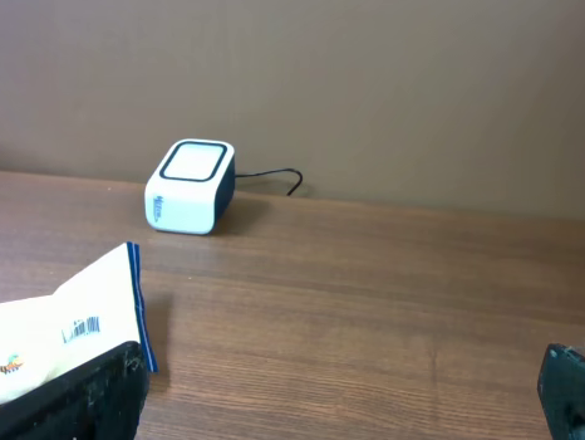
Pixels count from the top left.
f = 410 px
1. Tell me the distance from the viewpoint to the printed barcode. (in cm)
That's 31.5 cm.
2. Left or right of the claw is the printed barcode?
Should be left.
